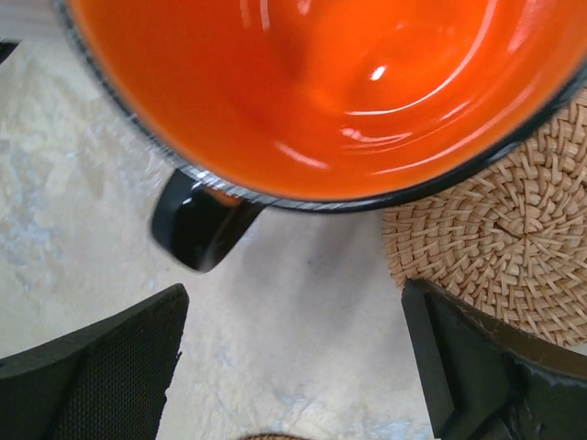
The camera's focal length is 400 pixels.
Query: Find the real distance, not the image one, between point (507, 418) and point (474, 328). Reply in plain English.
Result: As the crow flies, point (507, 418) to point (474, 328) is 24 millimetres.
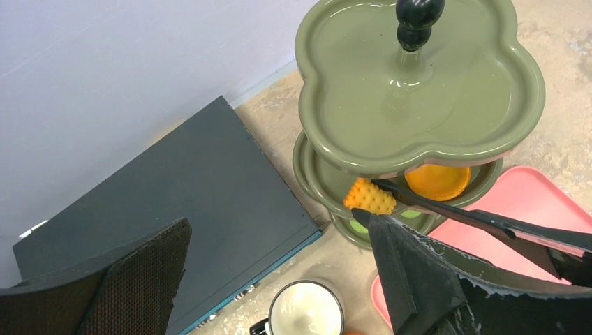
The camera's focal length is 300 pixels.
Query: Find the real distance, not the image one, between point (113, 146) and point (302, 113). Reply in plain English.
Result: As the crow flies, point (113, 146) to point (302, 113) is 418 millimetres.
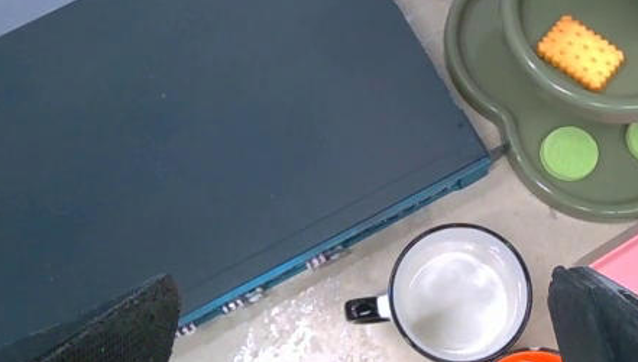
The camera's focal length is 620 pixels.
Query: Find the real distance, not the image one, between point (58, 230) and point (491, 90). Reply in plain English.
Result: As the crow flies, point (58, 230) to point (491, 90) is 353 millimetres.
